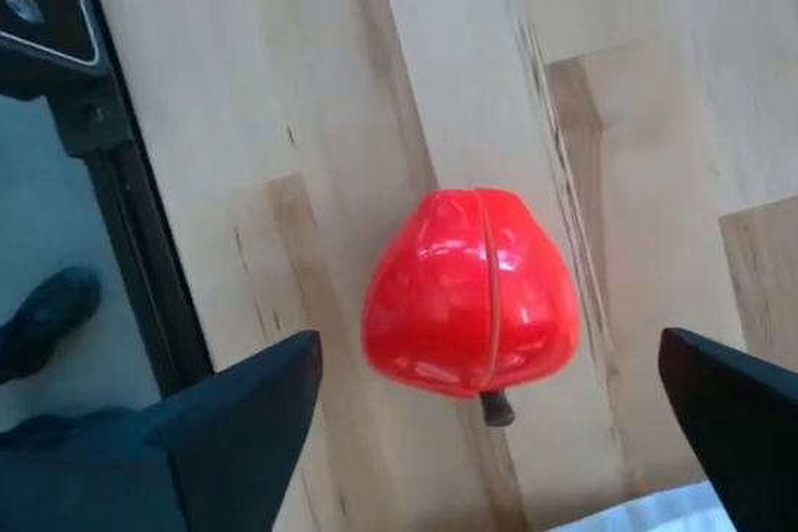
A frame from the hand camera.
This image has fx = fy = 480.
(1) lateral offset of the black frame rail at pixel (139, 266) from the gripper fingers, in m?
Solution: That's 0.120 m to the left.
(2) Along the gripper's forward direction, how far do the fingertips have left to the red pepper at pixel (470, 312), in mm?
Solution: 13 mm ahead.
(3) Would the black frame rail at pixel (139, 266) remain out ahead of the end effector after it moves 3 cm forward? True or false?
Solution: true
